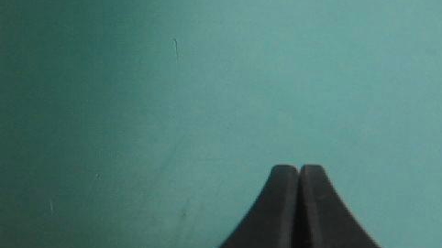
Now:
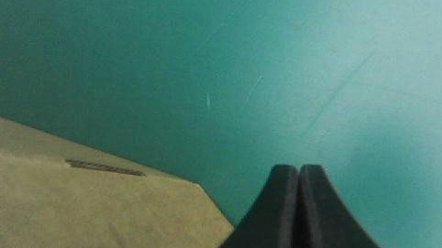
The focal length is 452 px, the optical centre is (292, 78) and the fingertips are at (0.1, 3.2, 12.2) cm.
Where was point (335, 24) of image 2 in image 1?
[151, 121]
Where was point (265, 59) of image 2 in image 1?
[99, 160]
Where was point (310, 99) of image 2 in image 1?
[141, 181]
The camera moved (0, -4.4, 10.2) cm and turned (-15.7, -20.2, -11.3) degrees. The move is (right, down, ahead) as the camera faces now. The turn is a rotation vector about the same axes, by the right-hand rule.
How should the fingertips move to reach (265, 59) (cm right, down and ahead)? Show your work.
Match in image 1: (99, 160)
Lens distortion: small
With the camera's turn undone = (99, 160) rotated by (15.7, 20.2, 11.3) degrees = (270, 12)
Shift in y = 12 - 59 = -47 px
Pixels from centre = 12 - 78 = -66 px
Depth = (focal length × move down - pixels from centre × move ahead) / shift = (452 × (-4.4) - (-66) × 10.2) / (-47) = (-1988.8 - (-673.2)) / (-47) = -1315.6 / (-47) = 28.0 cm
Right of the camera = (x - centre x) × depth / focal length = (265 - 292) × 28.0 / 452 = -1.7 cm
Down from the camera = (y - centre y) × depth / focal length = (59 - 78) × 28.0 / 452 = -1.2 cm
Offset = (right, down, depth) - fingertips = (-1.7, -1.2, 28.0) - (0.1, 3.2, 12.2) = (-1.8, -4.4, 15.8) cm
Between the fingers? no
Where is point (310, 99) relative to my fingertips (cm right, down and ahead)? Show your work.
Match in image 1: (141, 181)
Lens distortion: small
With the camera's turn undone = (141, 181) rotated by (15.7, 20.2, 11.3) degrees = (303, 39)
Shift in y = 39 - 99 = -60 px
Pixels from centre = 39 - 78 = -39 px
Depth = (focal length × move down - pixels from centre × move ahead) / shift = (452 × (-4.4) - (-39) × 10.2) / (-60) = (-1988.8 - (-397.8)) / (-60) = -1591 / (-60) = 26.5 cm
Right of the camera = (x - centre x) × depth / focal length = (310 - 292) × 26.5 / 452 = 1.1 cm
Down from the camera = (y - centre y) × depth / focal length = (99 - 78) × 26.5 / 452 = 1.2 cm
Offset = (right, down, depth) - fingertips = (1.1, 1.2, 26.5) - (0.1, 3.2, 12.2) = (1.0, -2.0, 14.3) cm
Between the fingers? no
